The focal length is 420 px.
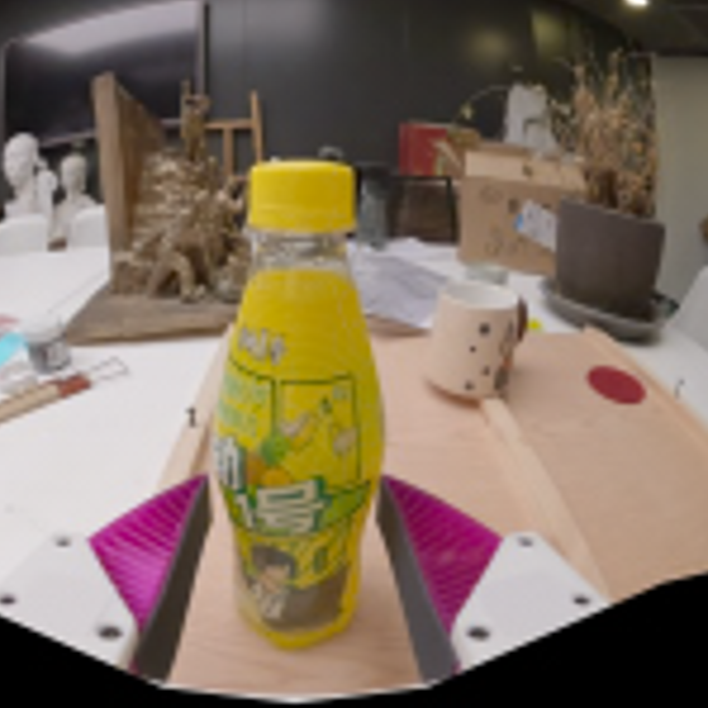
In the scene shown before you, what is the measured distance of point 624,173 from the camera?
1.917 ft

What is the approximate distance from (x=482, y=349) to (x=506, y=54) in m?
2.961

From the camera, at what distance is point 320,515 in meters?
0.131

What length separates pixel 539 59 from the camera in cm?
225.9

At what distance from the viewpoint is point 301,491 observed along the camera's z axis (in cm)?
12.5

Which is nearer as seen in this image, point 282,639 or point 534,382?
point 282,639

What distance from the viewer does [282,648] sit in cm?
17.6

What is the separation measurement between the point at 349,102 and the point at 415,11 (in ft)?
2.813

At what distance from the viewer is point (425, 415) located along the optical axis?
0.399 metres

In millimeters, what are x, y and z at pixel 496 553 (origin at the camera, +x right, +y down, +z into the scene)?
(43, 57, 105)

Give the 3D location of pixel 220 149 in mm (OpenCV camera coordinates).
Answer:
(-779, -1241, 2213)

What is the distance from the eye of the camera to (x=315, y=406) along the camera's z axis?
11.9cm

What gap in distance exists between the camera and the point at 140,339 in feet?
1.667

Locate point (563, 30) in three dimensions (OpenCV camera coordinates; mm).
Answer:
(1847, -2513, 2206)

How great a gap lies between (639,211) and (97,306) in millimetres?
913

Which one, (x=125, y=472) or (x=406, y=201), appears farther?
(x=406, y=201)

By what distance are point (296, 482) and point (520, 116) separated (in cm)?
250.8

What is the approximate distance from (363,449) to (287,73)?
2.630 metres

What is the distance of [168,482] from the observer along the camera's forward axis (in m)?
0.266

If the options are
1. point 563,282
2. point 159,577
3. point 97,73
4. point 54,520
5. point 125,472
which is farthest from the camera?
point 97,73

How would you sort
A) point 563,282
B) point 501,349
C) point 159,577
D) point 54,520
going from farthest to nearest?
point 563,282
point 501,349
point 54,520
point 159,577

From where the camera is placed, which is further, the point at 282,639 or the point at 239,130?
the point at 239,130

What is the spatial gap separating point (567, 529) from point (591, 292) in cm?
49.8
